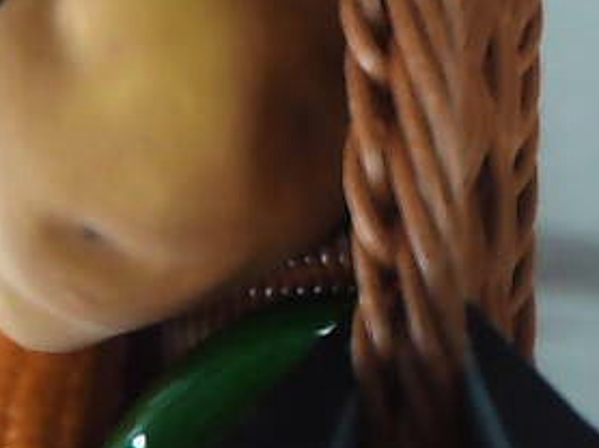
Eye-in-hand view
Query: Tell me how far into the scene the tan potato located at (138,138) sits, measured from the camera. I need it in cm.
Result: approx. 16.6 centimeters
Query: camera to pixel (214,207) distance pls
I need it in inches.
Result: approx. 6.6 inches
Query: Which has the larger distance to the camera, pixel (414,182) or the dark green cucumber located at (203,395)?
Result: the dark green cucumber located at (203,395)
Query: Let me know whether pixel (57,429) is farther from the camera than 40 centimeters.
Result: no
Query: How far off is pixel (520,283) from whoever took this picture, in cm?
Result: approx. 13.6 centimeters
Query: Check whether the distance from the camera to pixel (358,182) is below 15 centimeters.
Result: yes
